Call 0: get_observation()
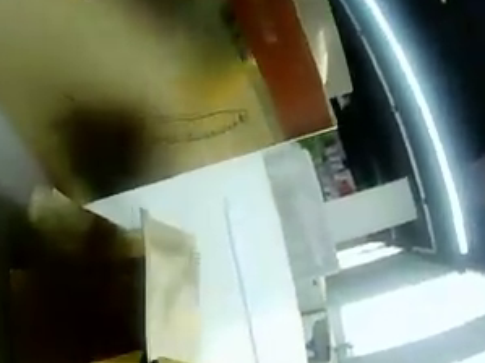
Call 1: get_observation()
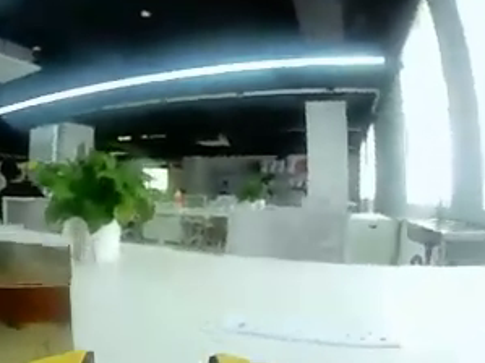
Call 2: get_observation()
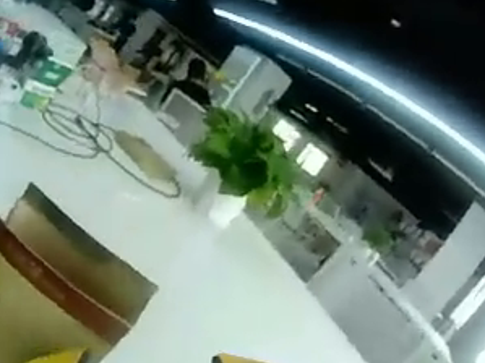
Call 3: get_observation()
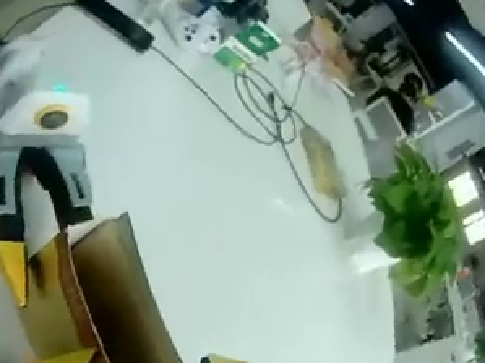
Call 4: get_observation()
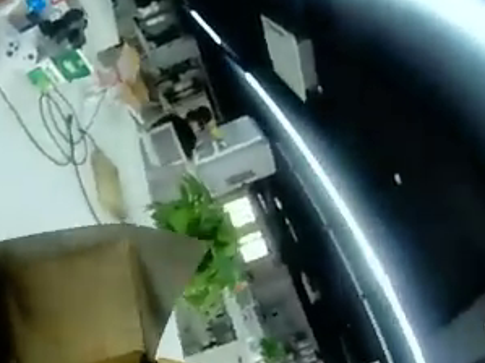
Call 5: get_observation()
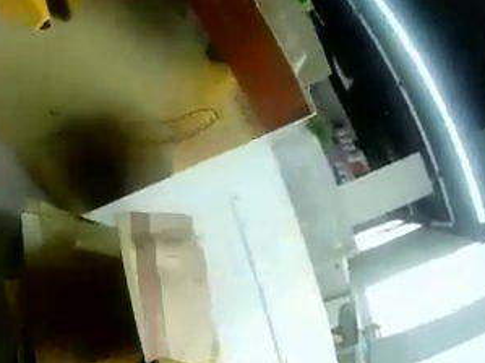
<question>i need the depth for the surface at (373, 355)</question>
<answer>7.0 feet</answer>
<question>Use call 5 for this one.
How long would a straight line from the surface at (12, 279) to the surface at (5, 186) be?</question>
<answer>0.2 feet</answer>
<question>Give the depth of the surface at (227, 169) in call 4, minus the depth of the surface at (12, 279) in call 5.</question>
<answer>18.0 feet</answer>
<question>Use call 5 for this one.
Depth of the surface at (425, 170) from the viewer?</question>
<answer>16.7 feet</answer>
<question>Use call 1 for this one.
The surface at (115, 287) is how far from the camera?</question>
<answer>2.2 feet</answer>
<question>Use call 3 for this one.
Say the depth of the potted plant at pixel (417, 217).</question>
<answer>2.3 feet</answer>
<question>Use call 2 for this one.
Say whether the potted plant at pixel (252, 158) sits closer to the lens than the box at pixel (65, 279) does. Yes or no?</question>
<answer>no</answer>
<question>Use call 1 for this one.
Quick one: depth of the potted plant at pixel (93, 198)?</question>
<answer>2.8 feet</answer>
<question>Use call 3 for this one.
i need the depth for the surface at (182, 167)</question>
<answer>1.7 feet</answer>
